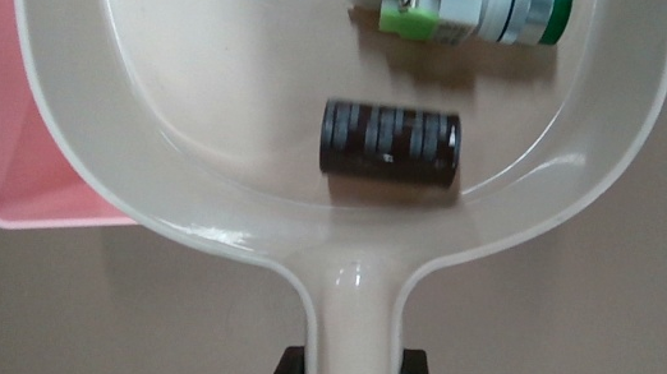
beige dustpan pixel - [229, 88]
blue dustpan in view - No
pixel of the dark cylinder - [390, 143]
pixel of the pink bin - [4, 152]
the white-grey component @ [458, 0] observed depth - 163 mm
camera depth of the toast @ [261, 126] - Toast not found
